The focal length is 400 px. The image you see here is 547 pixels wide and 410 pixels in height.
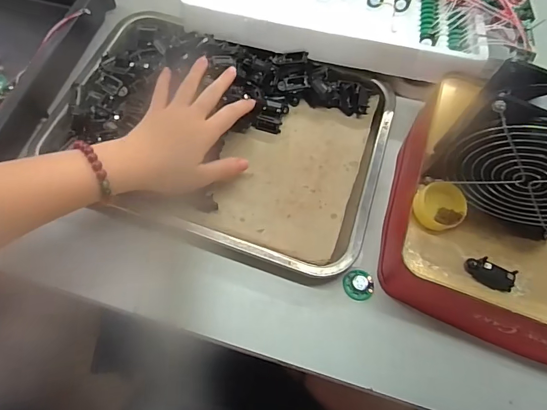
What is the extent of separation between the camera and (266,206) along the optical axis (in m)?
0.414

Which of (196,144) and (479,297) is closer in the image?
(479,297)

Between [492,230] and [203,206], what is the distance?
26.3 centimetres

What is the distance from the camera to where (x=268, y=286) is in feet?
1.270

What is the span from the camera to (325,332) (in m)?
0.374

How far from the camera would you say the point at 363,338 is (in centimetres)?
37.5

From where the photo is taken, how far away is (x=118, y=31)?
479mm

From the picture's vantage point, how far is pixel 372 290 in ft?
1.263

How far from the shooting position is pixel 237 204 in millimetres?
411

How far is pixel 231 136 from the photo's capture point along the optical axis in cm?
43.8

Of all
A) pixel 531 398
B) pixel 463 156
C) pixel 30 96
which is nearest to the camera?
pixel 463 156

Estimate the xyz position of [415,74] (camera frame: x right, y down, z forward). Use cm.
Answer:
(15.5, -14.4, 44.2)

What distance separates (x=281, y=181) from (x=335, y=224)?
0.241ft

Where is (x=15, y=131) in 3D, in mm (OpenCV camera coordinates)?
(-263, -75, 388)

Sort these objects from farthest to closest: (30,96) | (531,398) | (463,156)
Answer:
(30,96) > (531,398) > (463,156)

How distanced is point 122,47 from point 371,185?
0.337 m

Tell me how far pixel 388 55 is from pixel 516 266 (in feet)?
0.830

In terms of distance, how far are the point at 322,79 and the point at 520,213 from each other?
0.243 meters

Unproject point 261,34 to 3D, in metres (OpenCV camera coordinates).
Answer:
(-0.014, -0.196, 0.450)

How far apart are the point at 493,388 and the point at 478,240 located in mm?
135

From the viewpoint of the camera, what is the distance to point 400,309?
0.384m

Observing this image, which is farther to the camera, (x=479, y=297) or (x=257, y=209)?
(x=257, y=209)

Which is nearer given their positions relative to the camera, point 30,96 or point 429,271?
point 429,271
